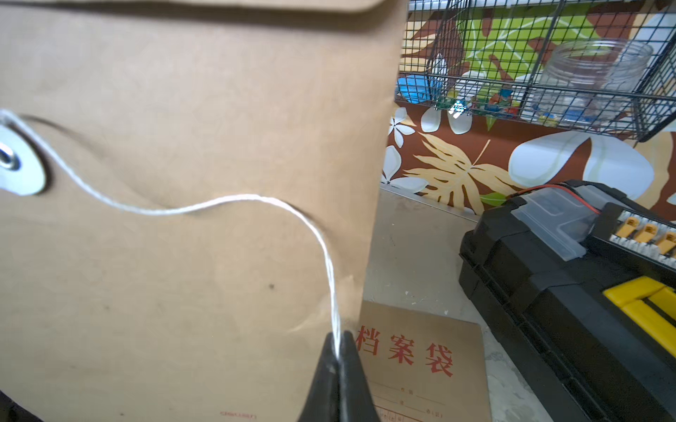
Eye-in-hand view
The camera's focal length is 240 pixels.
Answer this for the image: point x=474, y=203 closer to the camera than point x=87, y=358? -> nope
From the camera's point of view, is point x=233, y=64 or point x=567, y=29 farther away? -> point x=567, y=29
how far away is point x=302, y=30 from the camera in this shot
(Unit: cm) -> 6.3cm
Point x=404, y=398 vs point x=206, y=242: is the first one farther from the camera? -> yep
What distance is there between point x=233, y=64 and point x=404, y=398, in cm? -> 42.4cm
